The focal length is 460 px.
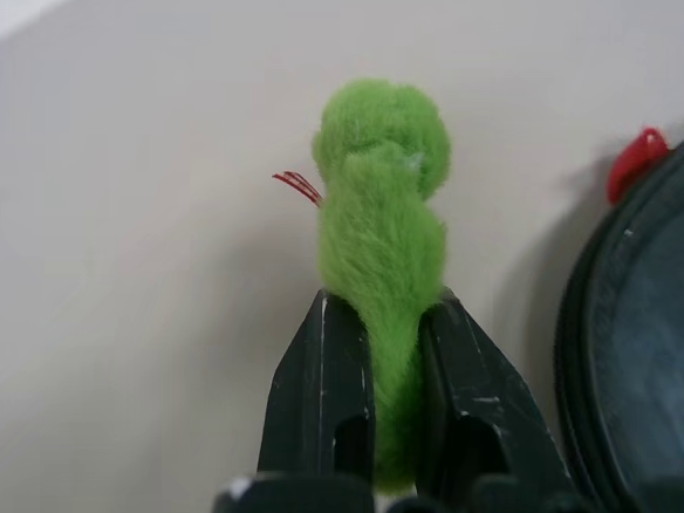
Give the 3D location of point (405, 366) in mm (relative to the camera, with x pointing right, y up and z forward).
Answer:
(10, -17, 71)

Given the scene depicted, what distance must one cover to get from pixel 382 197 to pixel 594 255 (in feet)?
0.268

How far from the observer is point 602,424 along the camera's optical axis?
0.358ft

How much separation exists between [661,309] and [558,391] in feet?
0.117

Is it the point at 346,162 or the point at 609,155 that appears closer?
the point at 346,162

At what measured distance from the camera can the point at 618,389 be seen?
114mm

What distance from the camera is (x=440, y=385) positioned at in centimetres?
6.5

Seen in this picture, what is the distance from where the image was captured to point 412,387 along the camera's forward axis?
0.233 feet

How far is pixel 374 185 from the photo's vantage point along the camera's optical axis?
8.2 centimetres

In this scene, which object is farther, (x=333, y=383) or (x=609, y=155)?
(x=609, y=155)

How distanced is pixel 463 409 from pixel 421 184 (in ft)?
0.147

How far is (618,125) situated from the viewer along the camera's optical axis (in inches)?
6.17

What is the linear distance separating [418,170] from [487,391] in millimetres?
44

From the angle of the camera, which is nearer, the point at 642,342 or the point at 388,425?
the point at 388,425

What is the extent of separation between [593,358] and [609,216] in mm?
46

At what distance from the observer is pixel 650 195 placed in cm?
13.5

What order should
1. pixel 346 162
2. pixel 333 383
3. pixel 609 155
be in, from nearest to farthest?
pixel 333 383
pixel 346 162
pixel 609 155

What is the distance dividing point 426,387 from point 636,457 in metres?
0.071

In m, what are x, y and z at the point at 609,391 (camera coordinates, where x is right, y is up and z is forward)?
(0.066, -0.033, 0.113)

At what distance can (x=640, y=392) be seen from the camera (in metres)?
0.113

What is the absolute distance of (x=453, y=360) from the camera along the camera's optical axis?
0.068m

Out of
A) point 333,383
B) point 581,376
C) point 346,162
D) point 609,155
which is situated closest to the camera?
point 333,383

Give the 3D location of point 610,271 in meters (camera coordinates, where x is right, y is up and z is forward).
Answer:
(0.074, -0.004, 0.126)
